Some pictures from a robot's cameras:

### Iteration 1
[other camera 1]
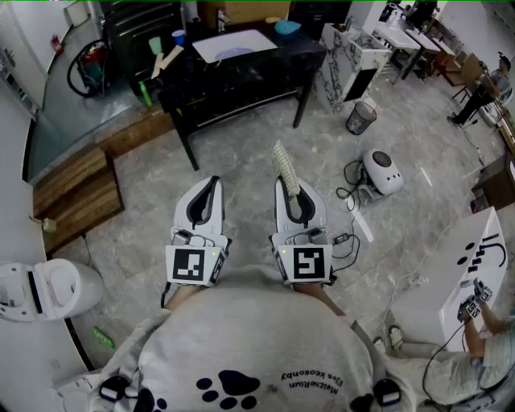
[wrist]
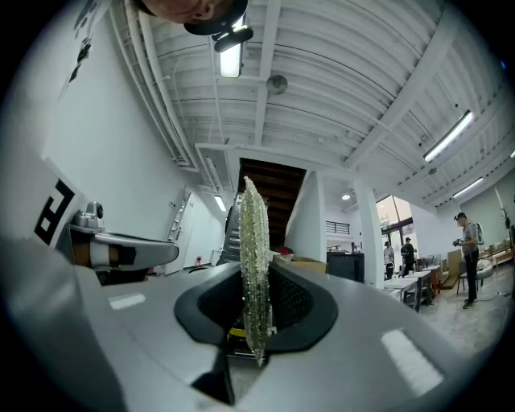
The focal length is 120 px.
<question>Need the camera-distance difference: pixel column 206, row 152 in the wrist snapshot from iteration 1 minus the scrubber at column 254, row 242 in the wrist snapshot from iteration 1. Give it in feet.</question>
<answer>by 6.5 ft</answer>

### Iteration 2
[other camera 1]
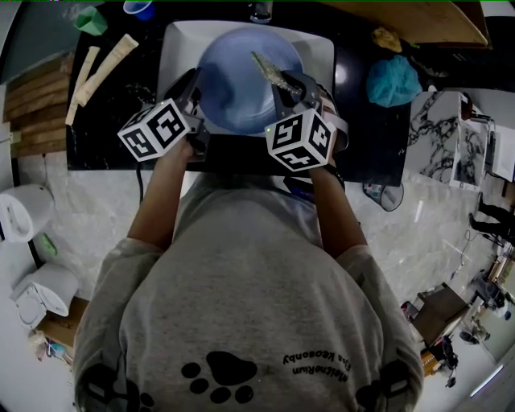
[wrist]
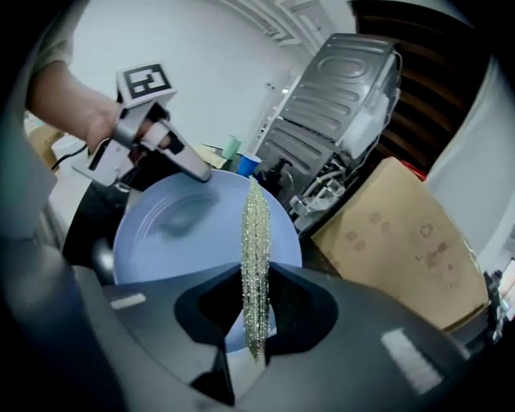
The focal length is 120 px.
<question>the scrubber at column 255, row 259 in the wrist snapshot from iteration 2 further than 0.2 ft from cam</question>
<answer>Yes.</answer>

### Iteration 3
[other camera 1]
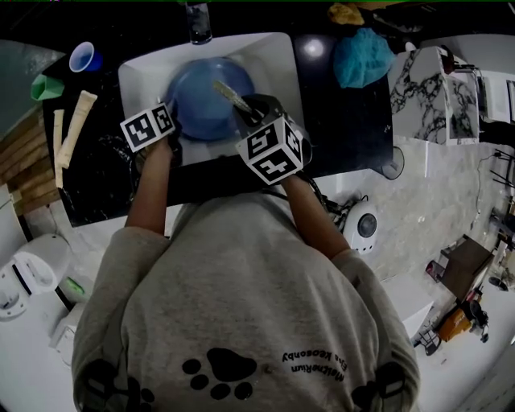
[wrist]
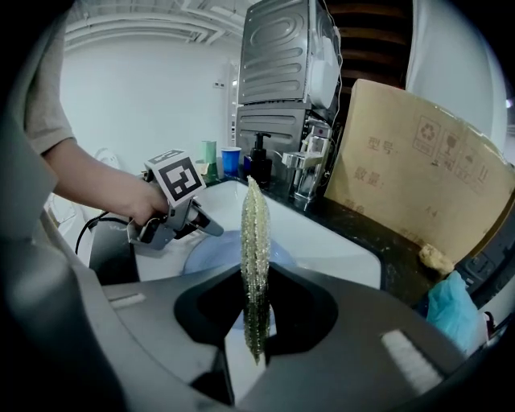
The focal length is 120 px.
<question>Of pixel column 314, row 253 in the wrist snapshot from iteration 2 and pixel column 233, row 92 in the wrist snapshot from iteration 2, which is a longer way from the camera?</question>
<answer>Pixel column 233, row 92 in the wrist snapshot from iteration 2.</answer>
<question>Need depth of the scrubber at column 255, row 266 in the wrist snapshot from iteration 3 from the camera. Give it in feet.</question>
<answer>I'd say 0.3 ft.</answer>
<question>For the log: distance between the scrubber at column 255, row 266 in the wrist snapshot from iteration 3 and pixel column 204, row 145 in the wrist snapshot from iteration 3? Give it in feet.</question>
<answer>It's about 1.6 ft.</answer>
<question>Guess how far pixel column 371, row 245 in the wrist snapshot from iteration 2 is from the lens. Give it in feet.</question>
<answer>The depth is 0.7 ft.</answer>
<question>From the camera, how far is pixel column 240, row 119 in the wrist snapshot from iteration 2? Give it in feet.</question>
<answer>6.2 ft, roughly.</answer>
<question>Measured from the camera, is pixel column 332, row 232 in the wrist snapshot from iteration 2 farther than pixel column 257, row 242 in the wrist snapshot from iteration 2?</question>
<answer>Yes.</answer>
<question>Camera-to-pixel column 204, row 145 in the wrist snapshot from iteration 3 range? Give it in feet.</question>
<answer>The camera is 1.4 ft from pixel column 204, row 145 in the wrist snapshot from iteration 3.</answer>
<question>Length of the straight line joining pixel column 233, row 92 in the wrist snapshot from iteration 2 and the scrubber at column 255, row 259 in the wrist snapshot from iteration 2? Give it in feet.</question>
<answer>Close to 7.7 ft.</answer>
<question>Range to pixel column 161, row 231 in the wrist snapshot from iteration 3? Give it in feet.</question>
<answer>The camera is 0.5 ft from pixel column 161, row 231 in the wrist snapshot from iteration 3.</answer>
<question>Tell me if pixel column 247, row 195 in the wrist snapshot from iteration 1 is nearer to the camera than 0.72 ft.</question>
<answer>Yes.</answer>
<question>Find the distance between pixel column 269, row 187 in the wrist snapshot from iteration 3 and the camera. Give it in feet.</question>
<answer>The camera is 1.1 ft from pixel column 269, row 187 in the wrist snapshot from iteration 3.</answer>
